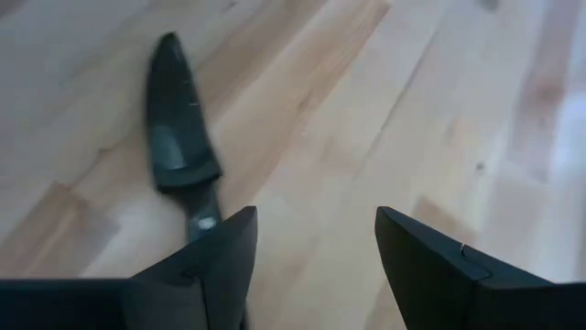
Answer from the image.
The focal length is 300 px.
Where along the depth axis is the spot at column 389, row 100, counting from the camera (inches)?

8.6 in.

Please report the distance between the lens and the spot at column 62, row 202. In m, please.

0.140 m.

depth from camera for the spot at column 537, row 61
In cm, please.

28.7 cm.

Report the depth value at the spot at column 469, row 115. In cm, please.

23.4 cm.

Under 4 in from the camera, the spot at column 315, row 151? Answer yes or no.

No.

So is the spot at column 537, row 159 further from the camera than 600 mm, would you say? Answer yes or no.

No.

